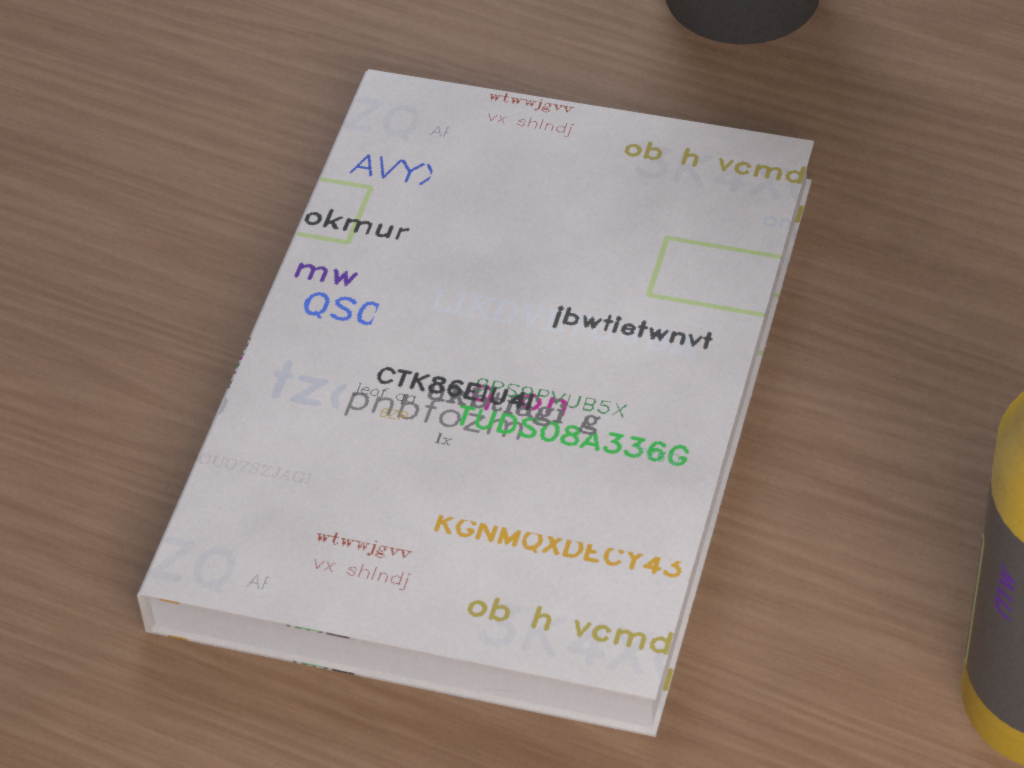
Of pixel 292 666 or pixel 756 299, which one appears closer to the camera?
pixel 292 666

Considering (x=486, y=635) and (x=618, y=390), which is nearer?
(x=486, y=635)

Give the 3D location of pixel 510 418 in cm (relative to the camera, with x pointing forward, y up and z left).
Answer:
(82.9, -1.0, 0.0)

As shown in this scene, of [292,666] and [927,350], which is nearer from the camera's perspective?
[292,666]

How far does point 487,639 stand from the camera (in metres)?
0.778

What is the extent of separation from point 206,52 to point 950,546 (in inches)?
12.54

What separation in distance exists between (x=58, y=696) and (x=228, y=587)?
0.057m

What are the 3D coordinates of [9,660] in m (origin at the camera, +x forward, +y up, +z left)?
(0.803, -0.079, 0.143)

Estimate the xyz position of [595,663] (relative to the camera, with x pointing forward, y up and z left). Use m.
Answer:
(0.772, -0.077, -0.023)

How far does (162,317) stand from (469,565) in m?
0.152

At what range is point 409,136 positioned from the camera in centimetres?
90.7

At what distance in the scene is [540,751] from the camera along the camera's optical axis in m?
0.776

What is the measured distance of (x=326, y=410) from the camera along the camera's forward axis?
83.4cm

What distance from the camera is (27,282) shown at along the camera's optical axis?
2.945 feet

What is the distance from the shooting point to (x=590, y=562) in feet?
2.605

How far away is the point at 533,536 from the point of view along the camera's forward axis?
80.1cm

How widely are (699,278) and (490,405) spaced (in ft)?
0.263

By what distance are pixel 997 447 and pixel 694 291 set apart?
176 millimetres

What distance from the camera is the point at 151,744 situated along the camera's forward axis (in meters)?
0.783

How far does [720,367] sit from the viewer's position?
83.9cm
